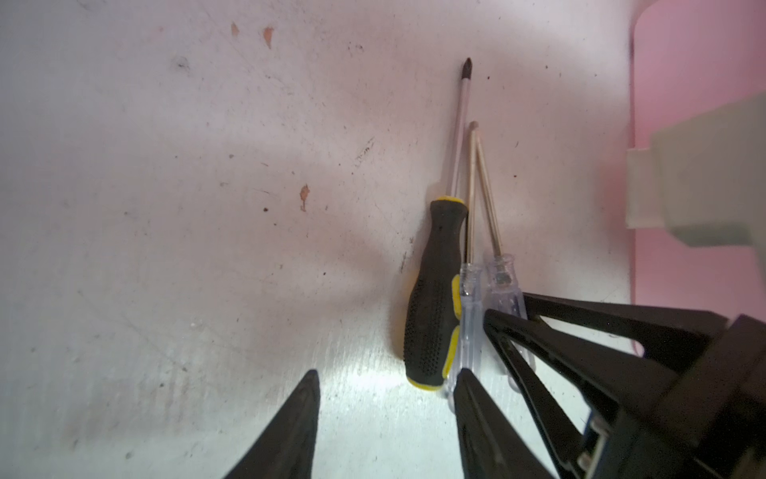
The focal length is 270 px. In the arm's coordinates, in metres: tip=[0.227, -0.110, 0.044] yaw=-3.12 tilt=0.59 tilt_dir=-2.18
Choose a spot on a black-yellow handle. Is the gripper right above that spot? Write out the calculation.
Black-yellow handle: pixel (435, 298)
Going straight down, the gripper lands at: (353, 348)
Error right in the image ≈ 0.032 m
Error up in the image ≈ 0.024 m
Image right, in the arm's axes = (cos(yaw), sin(yaw)) = (cos(-3.12), sin(-3.12)) = (-1.000, -0.022)
Image up, in the arm's axes = (-sin(yaw), cos(yaw)) = (0.022, -1.000)
Move = error right * image right + error up * image up = 0.032 * (-1.000, -0.022) + 0.024 * (0.022, -1.000) = (-0.031, -0.025) m
Target = tip + move = (0.227, -0.110) + (-0.031, -0.025) = (0.196, -0.135) m
Distance to move = sqrt((-0.031)^2 + (-0.025)^2) = 0.040 m
Lined up (within 0.02 m)? 0.040 >= 0.02, so no
